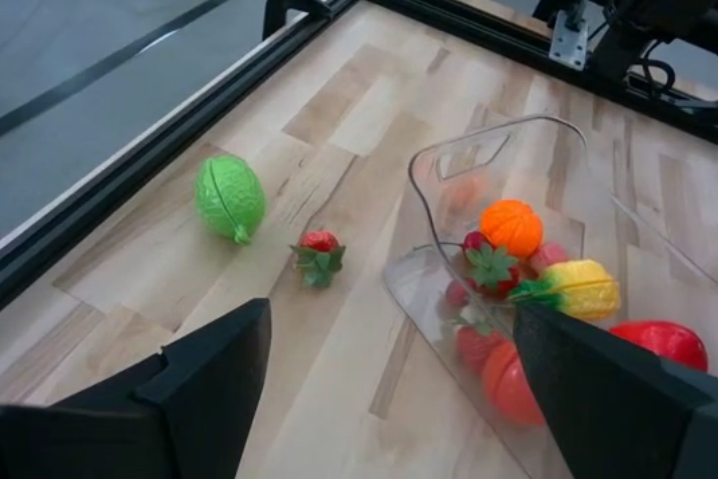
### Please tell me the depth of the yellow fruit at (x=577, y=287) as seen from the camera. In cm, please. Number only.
31.3

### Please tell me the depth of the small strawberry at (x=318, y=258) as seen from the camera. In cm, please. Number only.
30.6

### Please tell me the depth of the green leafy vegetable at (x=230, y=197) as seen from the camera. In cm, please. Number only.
30.1

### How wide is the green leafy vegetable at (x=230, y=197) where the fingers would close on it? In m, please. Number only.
0.048

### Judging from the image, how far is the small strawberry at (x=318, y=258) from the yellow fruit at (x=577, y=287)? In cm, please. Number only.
18.8

